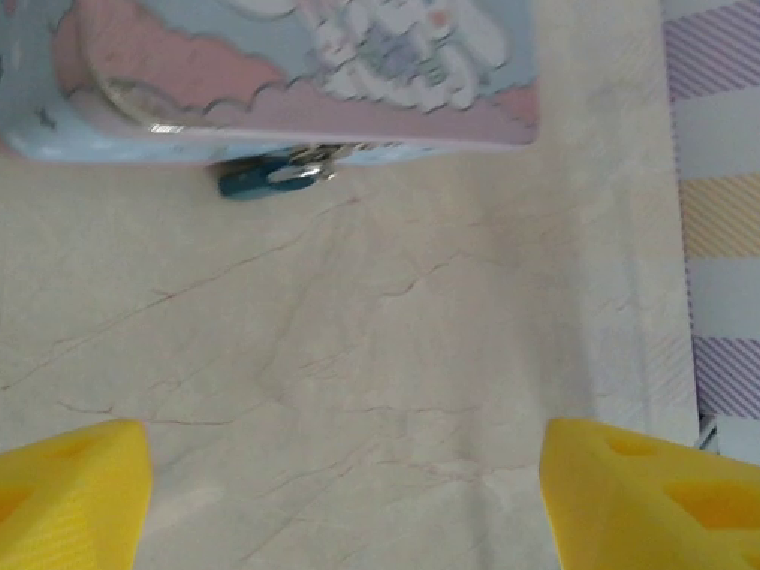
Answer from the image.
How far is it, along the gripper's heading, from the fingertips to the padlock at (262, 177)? Around 11.5 centimetres forward.
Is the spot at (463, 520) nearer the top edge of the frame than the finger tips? No.
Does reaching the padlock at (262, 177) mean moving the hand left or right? Should be left.
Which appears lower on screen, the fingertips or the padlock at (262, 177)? In the picture, the fingertips appear lower than the padlock at (262, 177).
